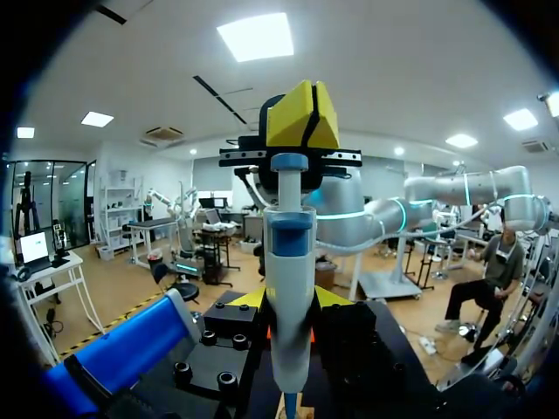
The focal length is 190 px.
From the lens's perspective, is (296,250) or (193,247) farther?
(193,247)

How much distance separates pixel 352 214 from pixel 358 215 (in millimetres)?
16

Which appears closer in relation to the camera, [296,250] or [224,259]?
[296,250]

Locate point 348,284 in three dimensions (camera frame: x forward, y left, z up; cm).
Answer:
(248.8, -88.0, -95.9)

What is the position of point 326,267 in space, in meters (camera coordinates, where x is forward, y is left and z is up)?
(2.340, -0.494, -0.645)

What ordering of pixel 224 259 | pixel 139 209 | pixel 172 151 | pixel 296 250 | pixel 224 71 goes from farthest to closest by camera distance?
pixel 172 151 → pixel 139 209 → pixel 224 259 → pixel 224 71 → pixel 296 250

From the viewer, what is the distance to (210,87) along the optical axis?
5.892 ft

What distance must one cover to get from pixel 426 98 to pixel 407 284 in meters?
2.553

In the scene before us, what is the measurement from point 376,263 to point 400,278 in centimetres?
121.8

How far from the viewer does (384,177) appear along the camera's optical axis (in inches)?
198.81

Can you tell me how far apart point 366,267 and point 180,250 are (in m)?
3.157

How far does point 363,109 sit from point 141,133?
431.2cm

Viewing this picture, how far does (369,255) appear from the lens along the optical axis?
3822 mm

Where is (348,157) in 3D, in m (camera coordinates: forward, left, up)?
(0.152, -0.053, 0.054)

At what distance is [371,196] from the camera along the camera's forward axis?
5.167 metres

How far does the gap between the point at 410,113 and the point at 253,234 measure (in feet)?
12.589

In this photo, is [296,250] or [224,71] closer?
[296,250]

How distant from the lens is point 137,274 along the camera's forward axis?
2120 millimetres

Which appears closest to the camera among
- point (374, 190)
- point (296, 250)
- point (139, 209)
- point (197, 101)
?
point (296, 250)

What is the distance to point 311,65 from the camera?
148.2 cm

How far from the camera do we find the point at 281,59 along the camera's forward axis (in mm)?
1392

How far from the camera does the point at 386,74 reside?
1.385 meters

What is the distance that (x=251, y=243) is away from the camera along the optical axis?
3.609 meters
